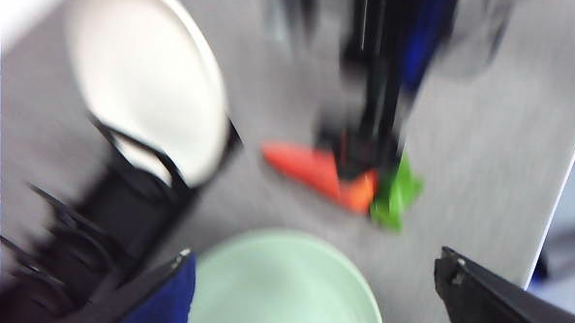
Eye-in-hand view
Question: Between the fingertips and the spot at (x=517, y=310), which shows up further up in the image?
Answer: the fingertips

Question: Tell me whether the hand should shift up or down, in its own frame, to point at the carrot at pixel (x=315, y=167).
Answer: down

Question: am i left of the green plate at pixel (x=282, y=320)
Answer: no

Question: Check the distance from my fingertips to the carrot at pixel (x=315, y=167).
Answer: around 12.1 in

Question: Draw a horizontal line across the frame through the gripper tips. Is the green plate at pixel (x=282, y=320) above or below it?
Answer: below

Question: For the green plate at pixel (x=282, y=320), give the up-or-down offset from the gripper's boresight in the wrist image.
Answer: down 7.4 in

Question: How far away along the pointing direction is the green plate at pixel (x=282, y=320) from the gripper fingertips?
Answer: around 8.1 in

